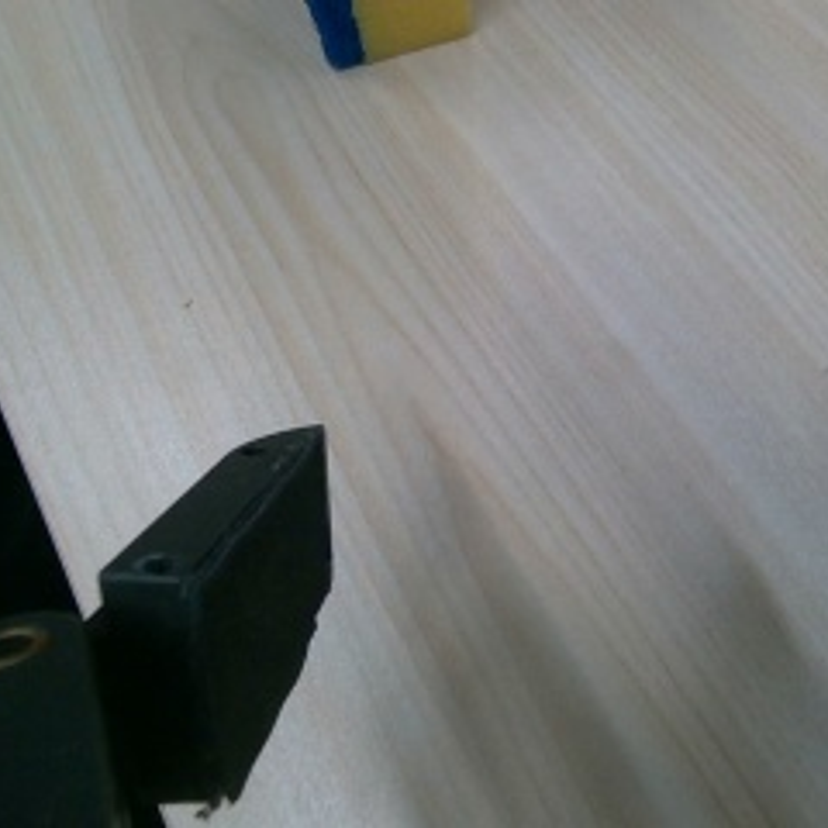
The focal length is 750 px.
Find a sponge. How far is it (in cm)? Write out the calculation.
Location: (374, 39)
Edges: (322, 34), (460, 34)
Size in the image = 460 - 322 = 138 px
Actual size ≈ 3.1 cm
Depth = focal length · actual size / size in the image = 750 · 3.1 / 138 = 16.8 cm
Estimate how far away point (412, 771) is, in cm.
11.8
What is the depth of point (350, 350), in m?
0.145
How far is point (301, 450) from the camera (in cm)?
8.6
